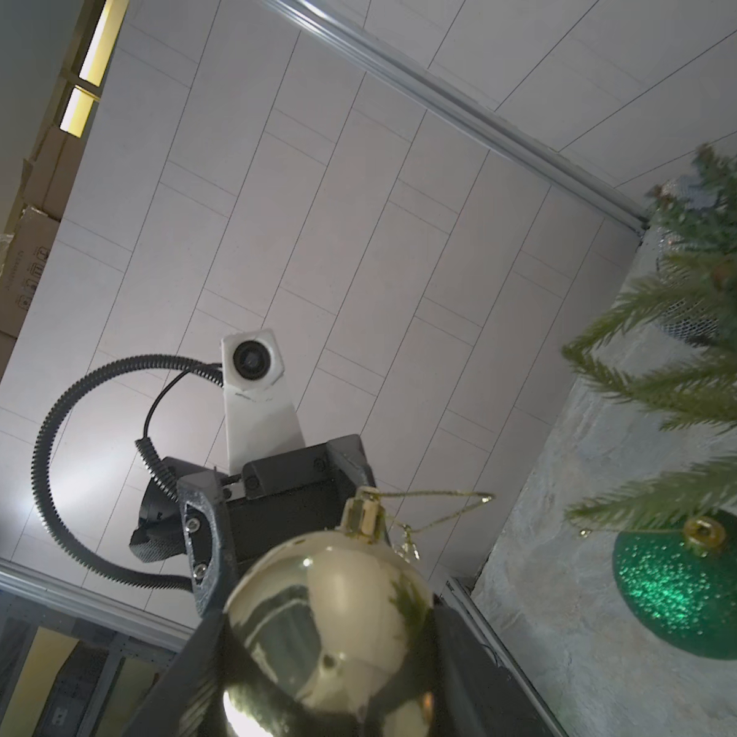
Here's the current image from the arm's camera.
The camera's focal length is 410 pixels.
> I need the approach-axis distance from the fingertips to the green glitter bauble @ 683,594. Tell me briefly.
About 50mm, forward only.
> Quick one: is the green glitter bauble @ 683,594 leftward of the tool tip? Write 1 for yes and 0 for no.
0
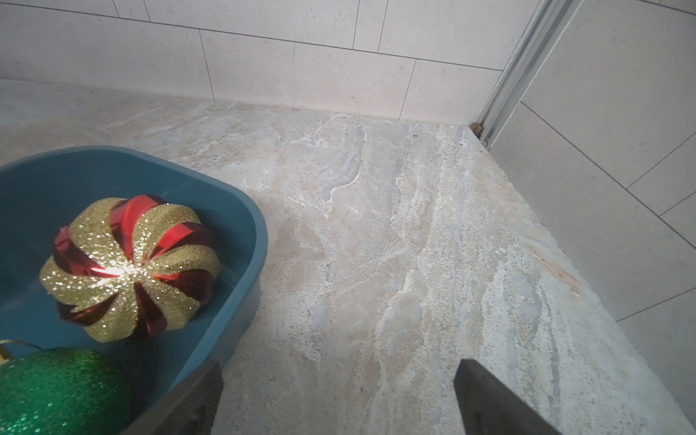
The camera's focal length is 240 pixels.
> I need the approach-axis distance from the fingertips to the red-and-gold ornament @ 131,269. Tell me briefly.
About 31mm, forward only.
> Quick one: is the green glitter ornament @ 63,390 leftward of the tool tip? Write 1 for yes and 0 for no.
1
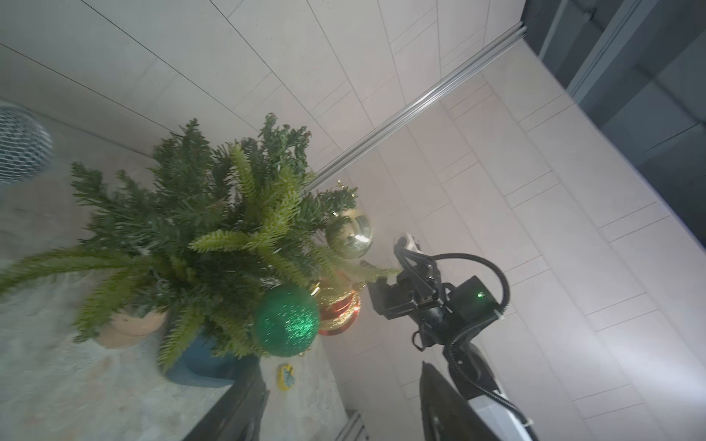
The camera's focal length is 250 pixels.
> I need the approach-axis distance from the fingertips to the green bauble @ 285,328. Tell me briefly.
About 70mm, forward only.
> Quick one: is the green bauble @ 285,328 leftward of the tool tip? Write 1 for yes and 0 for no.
1
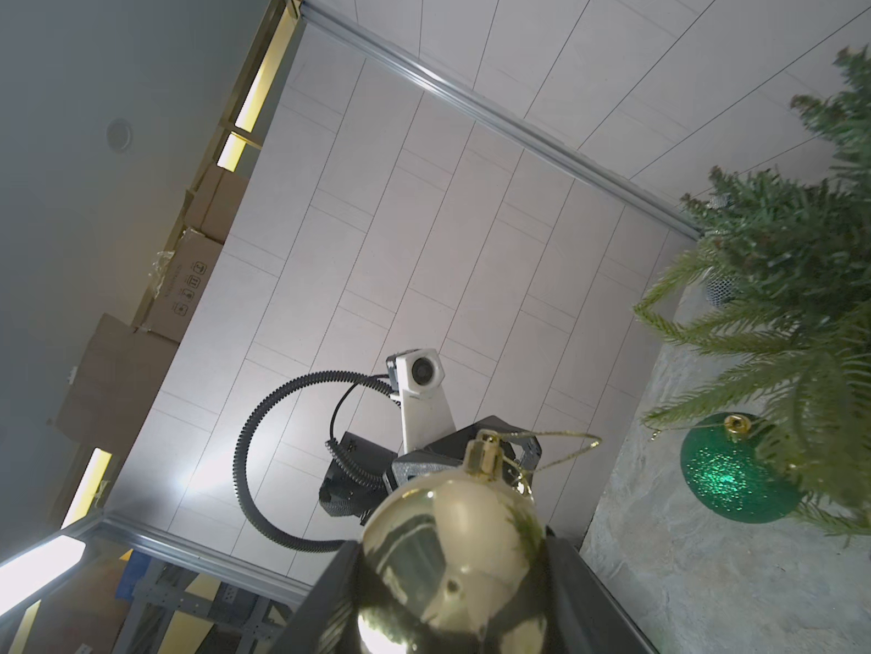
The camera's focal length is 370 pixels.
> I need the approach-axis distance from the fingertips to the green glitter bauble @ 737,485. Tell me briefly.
About 86mm, forward only.
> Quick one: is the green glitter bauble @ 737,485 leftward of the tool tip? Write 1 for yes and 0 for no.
0
